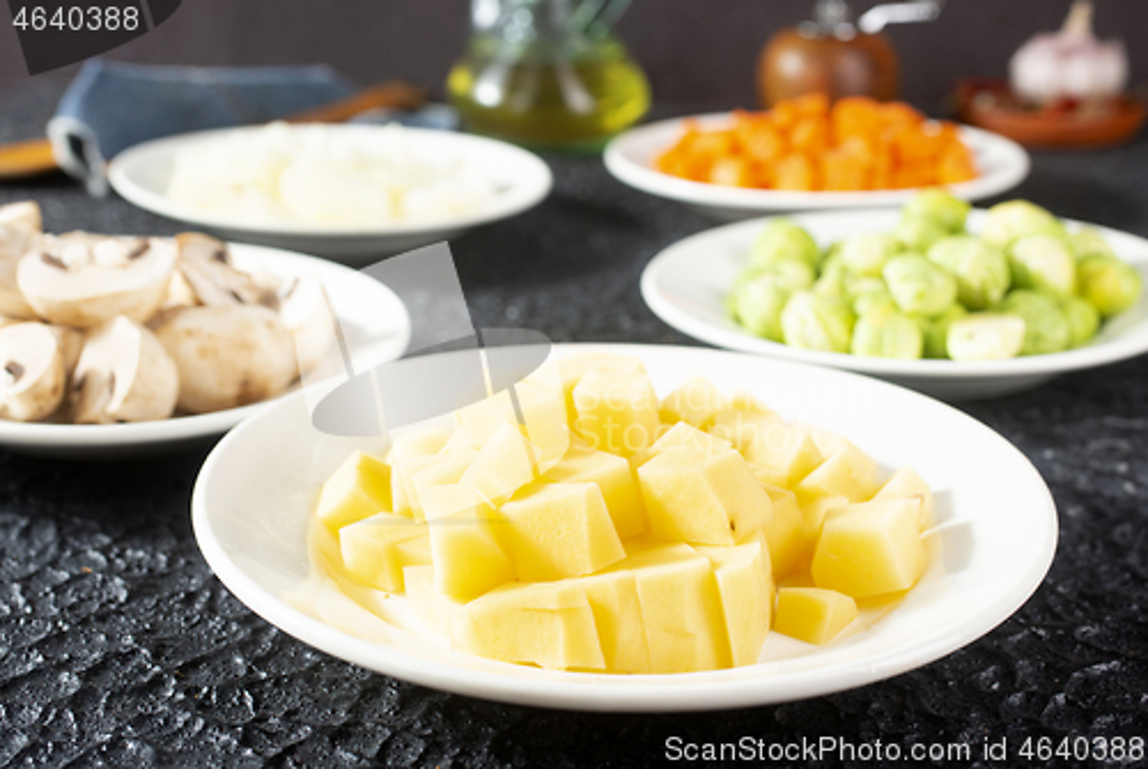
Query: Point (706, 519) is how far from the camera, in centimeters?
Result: Roughly 39.6 cm.
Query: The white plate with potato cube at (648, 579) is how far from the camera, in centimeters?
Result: Roughly 38.3 cm.
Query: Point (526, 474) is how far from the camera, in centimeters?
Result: Roughly 40.3 cm.
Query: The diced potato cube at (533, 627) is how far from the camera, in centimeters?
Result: Roughly 38.1 cm.
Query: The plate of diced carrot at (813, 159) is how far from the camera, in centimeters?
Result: Roughly 78.0 cm.
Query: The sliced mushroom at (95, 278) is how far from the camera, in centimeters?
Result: Roughly 48.3 cm.
